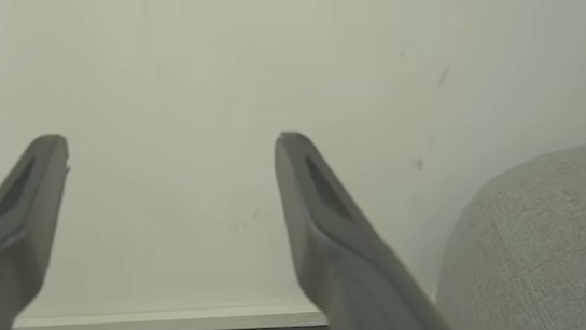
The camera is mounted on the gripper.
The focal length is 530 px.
**Question:** For this image, determine the depth of the spot at (23,283). Give it in mm.
**Answer:** 83

**Question:** what is distance of the spot at (512,206) to the camera
Give it in mm.
**Answer:** 385

**Question:** is the spot at (557,227) more distant from the lens than the spot at (246,63)
Return a boolean.
**Answer:** False

**Question:** What's the depth to the spot at (159,32)? Give it in mm.
**Answer:** 520

**Question:** Determine the distance from the spot at (557,227) to the spot at (96,122). Give it in mm.
**Answer:** 446

**Question:** Between the spot at (71,54) and the spot at (246,63), what's the distance? Give it in mm.
**Answer:** 191

**Question:** Depth estimate for the spot at (71,54), please. Give it in mm.
**Answer:** 535

**Question:** distance from camera to the spot at (96,122)? Give it in mm.
**Answer:** 571

